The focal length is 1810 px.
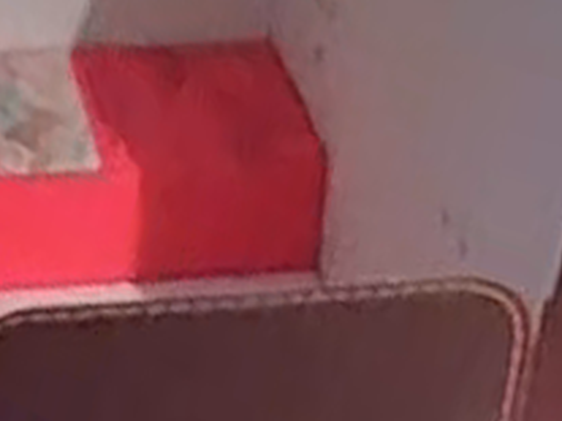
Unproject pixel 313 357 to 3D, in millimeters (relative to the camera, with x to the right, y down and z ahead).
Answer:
(11, 50, 622)

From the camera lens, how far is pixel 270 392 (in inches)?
25.03

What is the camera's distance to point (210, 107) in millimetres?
835

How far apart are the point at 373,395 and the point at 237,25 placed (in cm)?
31.0

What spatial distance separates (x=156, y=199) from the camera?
81.7cm

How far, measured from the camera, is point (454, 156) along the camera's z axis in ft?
2.575

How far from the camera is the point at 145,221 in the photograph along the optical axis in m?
0.815

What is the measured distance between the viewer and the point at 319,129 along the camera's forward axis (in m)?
0.844

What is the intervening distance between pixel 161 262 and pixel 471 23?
0.200 m

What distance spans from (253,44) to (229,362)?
0.278m

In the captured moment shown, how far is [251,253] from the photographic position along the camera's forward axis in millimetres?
837

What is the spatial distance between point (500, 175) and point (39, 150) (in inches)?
7.93

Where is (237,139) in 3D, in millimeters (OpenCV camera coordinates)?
(-20, -33, 837)

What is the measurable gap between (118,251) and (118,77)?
0.082 m

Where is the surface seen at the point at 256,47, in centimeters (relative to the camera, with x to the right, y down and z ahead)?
(-1.2, -7.9, 87.5)

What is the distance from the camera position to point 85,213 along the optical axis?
2.624ft

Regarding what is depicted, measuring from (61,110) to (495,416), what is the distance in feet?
0.930

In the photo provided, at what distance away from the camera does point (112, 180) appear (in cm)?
80.1
